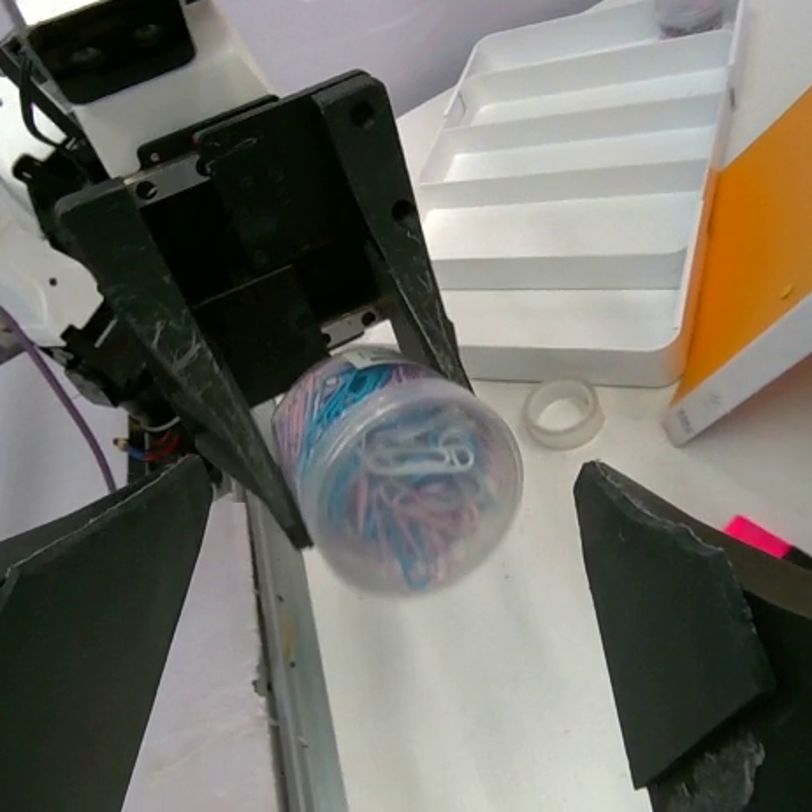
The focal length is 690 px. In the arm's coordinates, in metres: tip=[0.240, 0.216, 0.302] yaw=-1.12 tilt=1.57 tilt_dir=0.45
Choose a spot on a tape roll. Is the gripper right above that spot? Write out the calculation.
Tape roll: at (566, 413)
Going straight down, the gripper lands at: (606, 758)
Gap right in the picture ≈ 0.010 m (as if seen from straight overhead; perspective puts the point's pixel left of the landing spot)
Gap up in the picture ≈ 0.217 m
Picture right, in the arm's axes = (cos(yaw), sin(yaw)) = (cos(-1.12), sin(-1.12)) = (0.436, -0.900)
Picture up, in the arm's axes = (-sin(yaw), cos(yaw)) = (0.900, 0.436)
Move = gap right × picture right + gap up × picture up = 0.010 × (0.436, -0.900) + 0.217 × (0.900, 0.436) = (0.200, 0.086) m
Target = tip + move = (0.240, 0.216) + (0.200, 0.086) = (0.440, 0.302) m
Length of the move = √(0.200² + 0.086²) = 0.218 m
Lined up (within 0.02 m)? 0.218 ≥ 0.02, so no
